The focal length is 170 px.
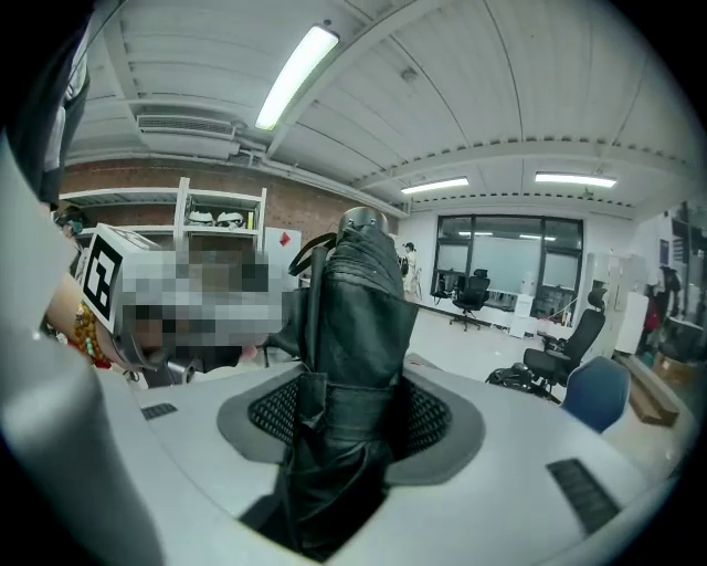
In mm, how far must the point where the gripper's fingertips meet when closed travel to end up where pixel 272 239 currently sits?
2382

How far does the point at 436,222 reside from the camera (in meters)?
4.123

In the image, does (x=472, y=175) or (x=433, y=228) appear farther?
(x=433, y=228)

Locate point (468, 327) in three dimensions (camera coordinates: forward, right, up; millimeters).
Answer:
(3079, 2490, -1016)

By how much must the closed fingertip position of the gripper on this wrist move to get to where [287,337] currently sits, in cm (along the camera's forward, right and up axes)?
(130.7, -58.6, -46.8)

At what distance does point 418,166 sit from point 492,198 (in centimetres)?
220.0

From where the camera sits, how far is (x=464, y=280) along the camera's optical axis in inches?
149.05

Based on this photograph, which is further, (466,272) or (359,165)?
(466,272)

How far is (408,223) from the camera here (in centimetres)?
474.2

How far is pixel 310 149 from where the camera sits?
7.571 feet

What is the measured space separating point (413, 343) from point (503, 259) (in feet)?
9.662

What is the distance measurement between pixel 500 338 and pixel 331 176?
15.786ft

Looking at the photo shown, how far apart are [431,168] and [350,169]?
5.090 feet

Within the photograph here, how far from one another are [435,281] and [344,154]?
150.76 inches

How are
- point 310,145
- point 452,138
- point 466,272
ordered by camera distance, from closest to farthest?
point 452,138
point 310,145
point 466,272

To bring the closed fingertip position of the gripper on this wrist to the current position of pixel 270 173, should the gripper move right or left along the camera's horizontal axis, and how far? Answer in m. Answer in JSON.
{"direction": "left", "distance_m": 1.332}

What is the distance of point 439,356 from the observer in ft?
6.966

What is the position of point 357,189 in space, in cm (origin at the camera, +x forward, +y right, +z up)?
(344.4, 9.9, 203.3)

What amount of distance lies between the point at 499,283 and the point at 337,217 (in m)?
4.024

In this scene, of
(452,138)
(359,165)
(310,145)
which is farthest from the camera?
(359,165)

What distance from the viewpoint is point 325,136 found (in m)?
1.967

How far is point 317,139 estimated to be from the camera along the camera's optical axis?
2.043 metres

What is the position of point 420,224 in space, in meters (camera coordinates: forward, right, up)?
(4.465, 1.940, 1.600)

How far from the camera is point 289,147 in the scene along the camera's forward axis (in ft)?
7.270

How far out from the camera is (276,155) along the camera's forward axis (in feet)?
7.934

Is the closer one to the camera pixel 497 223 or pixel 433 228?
pixel 497 223

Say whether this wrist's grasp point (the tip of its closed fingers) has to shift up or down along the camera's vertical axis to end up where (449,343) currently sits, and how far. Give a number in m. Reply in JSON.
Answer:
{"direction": "down", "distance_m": 1.007}
